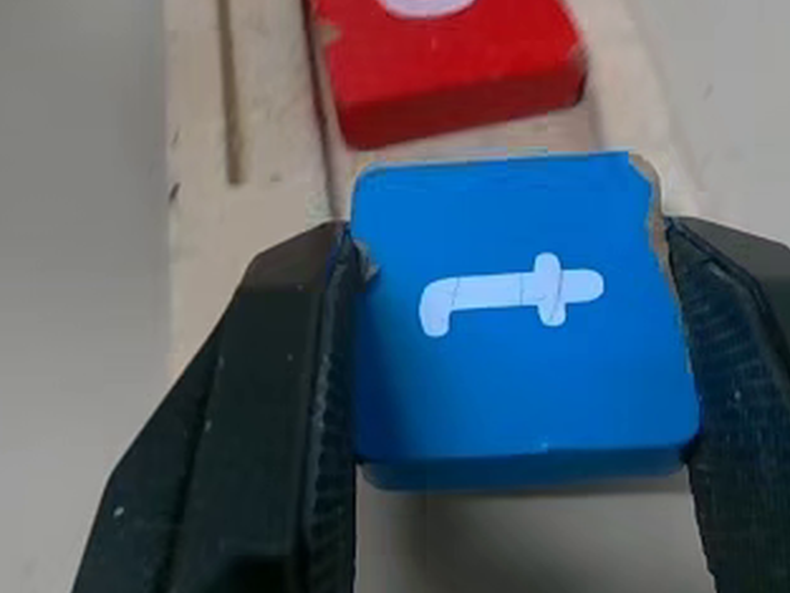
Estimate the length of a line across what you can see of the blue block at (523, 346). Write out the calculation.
Real size ~ 3.2 cm
Edges: (514, 161), (530, 486)
Size in the image = sqrt((530 - 514)**2 + (486 - 161)**2) = 325 px
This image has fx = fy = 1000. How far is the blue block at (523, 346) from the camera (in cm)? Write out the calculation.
Depth = focal length * real size / size in the image = 1000 * 3.2 / 325 = 9.8 cm
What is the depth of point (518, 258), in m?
0.096
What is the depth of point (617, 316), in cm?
9.2
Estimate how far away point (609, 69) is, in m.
0.125
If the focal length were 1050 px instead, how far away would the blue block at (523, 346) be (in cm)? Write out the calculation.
Depth = focal length * real size / size in the image = 1050 * 3.2 / 325 = 10.3 cm
